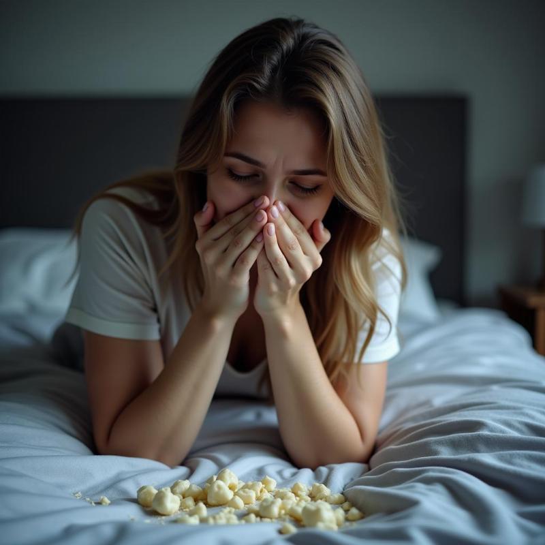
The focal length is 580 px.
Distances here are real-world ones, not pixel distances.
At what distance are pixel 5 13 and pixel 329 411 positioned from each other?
9.66 feet

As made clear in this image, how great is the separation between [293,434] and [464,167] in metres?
2.21

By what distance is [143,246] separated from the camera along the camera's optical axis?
1211 millimetres

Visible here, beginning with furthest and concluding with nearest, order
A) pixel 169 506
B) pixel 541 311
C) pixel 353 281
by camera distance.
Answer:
pixel 541 311, pixel 353 281, pixel 169 506

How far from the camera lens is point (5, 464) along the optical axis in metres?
0.85

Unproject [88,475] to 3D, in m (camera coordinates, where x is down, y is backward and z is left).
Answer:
(0.32, -0.91, 0.29)

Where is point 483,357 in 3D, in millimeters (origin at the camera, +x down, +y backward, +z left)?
(220, -1498, -542)

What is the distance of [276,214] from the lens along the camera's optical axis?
1033 mm

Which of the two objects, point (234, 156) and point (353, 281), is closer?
point (234, 156)

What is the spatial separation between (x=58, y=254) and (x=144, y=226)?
1.40m

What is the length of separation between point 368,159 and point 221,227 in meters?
0.30

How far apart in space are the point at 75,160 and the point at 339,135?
2321 millimetres

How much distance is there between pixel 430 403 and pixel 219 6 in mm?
2518

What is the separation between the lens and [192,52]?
10.0ft

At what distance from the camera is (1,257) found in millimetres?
2408

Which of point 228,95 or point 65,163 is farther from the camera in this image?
point 65,163

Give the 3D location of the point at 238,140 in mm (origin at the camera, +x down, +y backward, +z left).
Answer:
(-232, -1024, 60)

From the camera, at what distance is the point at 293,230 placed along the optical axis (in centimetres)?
108

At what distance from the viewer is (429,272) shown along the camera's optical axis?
2.97 meters

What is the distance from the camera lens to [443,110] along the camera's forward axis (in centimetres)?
293

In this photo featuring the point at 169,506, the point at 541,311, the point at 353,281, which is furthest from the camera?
the point at 541,311

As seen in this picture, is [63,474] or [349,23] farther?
[349,23]

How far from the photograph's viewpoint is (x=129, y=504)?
2.79ft
